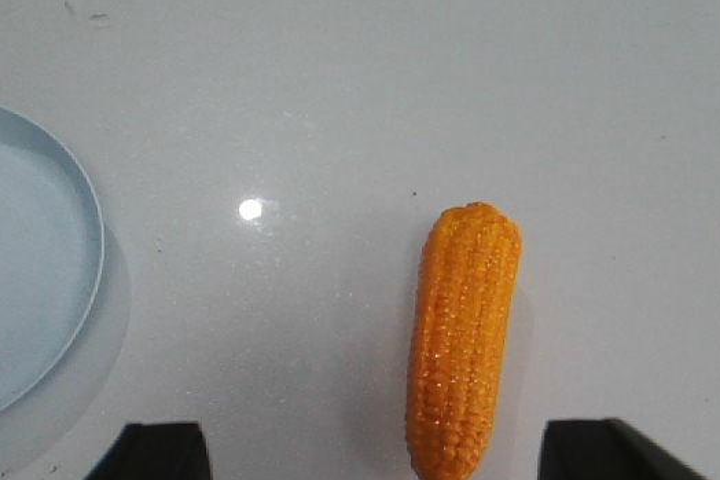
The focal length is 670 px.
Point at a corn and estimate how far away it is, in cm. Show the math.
Position in the image: (460, 344)
Endpoints: (411, 342), (503, 357)
Apparent size = sqrt((503 - 411)^2 + (357 - 342)^2) = 93 px
True size ≈ 4.1 cm
Depth = focal length * true size / apparent size = 670 * 4.1 / 93 = 29.5 cm
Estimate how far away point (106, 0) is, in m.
0.435
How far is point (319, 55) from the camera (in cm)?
41.4
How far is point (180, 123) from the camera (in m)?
0.394
